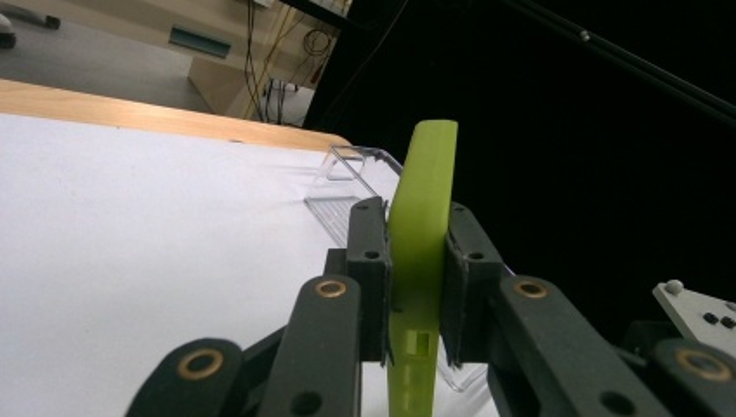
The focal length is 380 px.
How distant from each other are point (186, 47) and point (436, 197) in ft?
4.995

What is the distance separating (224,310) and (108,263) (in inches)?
3.13

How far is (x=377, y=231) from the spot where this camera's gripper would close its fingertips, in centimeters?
2.3

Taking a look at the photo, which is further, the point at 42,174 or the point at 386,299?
the point at 42,174

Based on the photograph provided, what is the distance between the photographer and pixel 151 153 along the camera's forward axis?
1.149 feet

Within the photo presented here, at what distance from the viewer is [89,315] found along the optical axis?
210 mm

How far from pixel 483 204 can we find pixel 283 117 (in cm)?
127.7

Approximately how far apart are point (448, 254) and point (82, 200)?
291 millimetres

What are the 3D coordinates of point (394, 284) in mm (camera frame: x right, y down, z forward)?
(7, 19, 91)

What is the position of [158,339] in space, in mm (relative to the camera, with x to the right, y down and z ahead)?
(-123, 78, 220)

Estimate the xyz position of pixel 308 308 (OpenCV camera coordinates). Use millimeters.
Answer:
(-10, 17, 65)

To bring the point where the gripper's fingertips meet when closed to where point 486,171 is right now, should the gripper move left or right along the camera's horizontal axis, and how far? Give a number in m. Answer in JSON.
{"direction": "right", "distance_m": 0.369}

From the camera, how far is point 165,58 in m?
2.032

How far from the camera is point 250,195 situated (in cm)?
38.1

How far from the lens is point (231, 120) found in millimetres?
526

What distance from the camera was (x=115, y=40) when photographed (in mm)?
1891

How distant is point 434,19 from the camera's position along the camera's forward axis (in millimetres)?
1317

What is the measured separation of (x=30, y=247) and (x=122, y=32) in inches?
50.53

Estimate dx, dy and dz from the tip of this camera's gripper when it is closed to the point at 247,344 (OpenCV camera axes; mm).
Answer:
(-90, 84, 135)

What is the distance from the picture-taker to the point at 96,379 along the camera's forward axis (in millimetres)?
189

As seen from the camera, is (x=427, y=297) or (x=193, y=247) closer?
(x=427, y=297)

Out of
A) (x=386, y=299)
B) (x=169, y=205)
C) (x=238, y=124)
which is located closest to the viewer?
(x=386, y=299)

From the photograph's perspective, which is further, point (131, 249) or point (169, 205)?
point (169, 205)

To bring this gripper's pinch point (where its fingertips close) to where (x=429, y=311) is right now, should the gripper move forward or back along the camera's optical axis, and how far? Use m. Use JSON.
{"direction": "back", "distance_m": 0.020}

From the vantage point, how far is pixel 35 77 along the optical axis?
4.430 ft

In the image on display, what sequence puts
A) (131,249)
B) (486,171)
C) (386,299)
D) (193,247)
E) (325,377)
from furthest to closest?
(486,171)
(193,247)
(131,249)
(386,299)
(325,377)

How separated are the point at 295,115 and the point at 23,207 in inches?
77.02
